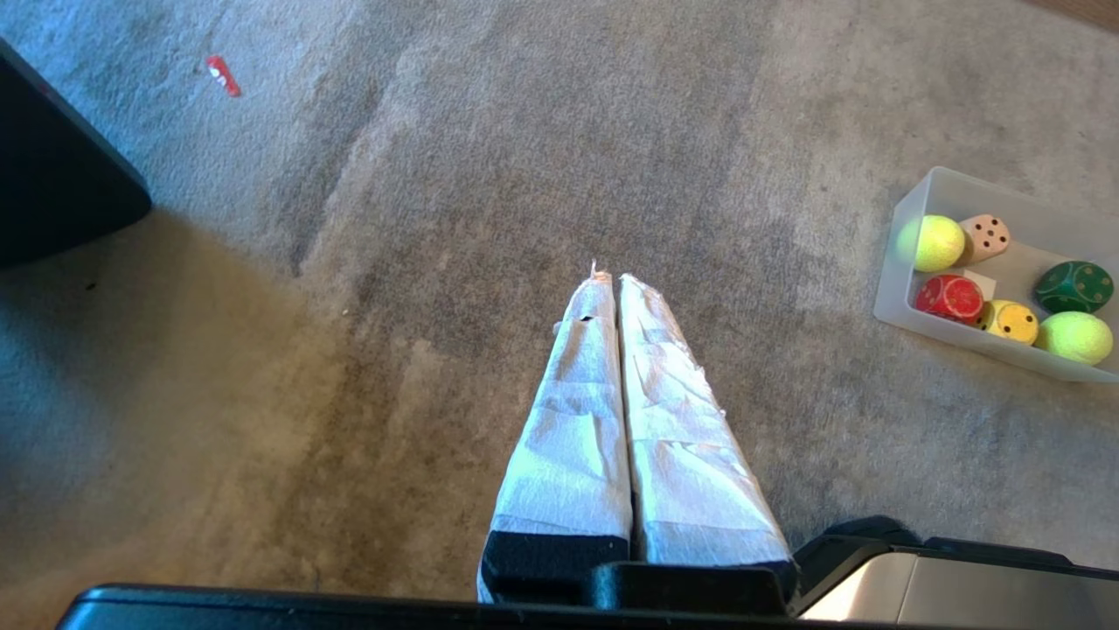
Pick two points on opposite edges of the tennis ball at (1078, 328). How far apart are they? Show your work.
Real span ≈ 5.6 cm
Edges: (1069, 359), (1084, 312)
Span in the image = sqrt((1084 - 1069)^2 + (359 - 312)^2) = 49 px
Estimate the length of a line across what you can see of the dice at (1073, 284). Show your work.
Real span ≈ 5.8 cm
Edges: (1073, 261), (1073, 311)
Span in the image = 311 - 261 = 50 px
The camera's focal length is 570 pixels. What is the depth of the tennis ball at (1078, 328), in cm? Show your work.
Distance from the camera = focal length * real span / span in the image = 570 * 5.6 / 49 = 65.1 cm
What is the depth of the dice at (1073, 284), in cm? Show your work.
Distance from the camera = focal length * real span / span in the image = 570 * 5.8 / 50 = 66.1 cm
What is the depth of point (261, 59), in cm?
72.3
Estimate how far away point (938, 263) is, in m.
0.645
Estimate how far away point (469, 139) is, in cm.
70.7
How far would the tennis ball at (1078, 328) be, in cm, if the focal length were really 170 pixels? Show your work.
Distance from the camera = focal length * real span / span in the image = 170 * 5.6 / 49 = 19.4 cm
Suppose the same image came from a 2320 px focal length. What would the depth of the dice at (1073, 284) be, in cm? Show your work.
Distance from the camera = focal length * real span / span in the image = 2320 * 5.8 / 50 = 269.1 cm
